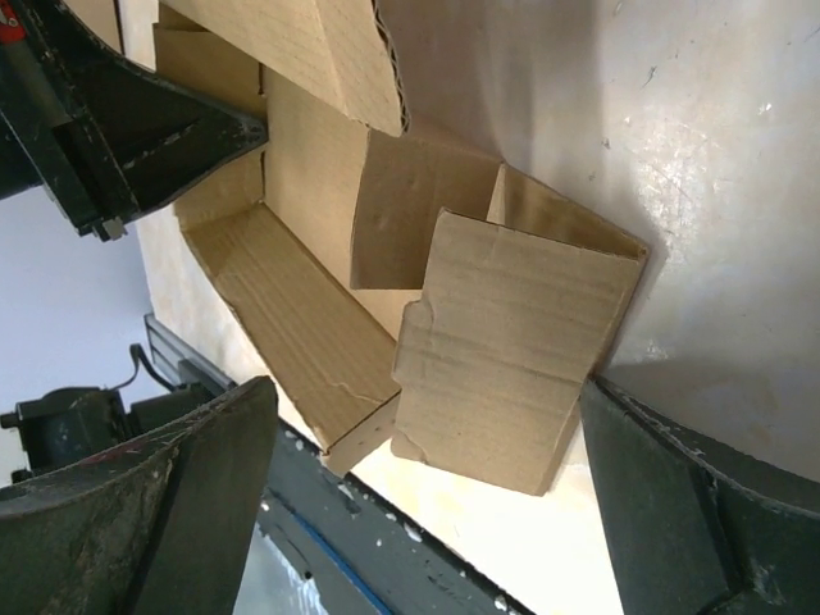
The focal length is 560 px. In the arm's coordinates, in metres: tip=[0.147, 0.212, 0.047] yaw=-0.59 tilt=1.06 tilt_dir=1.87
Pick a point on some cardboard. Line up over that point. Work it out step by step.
Cardboard: at (513, 320)
Going straight down, the gripper lands at: (445, 382)
Gap right in the picture: about 0.015 m
Gap up in the picture: about 0.019 m
Picture right, in the arm's axes = (cos(yaw), sin(yaw)) = (cos(-0.59), sin(-0.59)) = (0.831, -0.556)
Picture up, in the arm's axes = (-sin(yaw), cos(yaw)) = (0.556, 0.831)
Move = gap right * picture right + gap up * picture up = 0.015 * (0.831, -0.556) + 0.019 * (0.556, 0.831) = (0.023, 0.007) m
Goal = tip + move = (0.147, 0.212) + (0.023, 0.007) = (0.170, 0.219) m
Length of the move = sqrt(0.023^2 + 0.007^2) = 0.024 m
Lined up to begin with (within 0.02 m)? 0.024 >= 0.02, so no
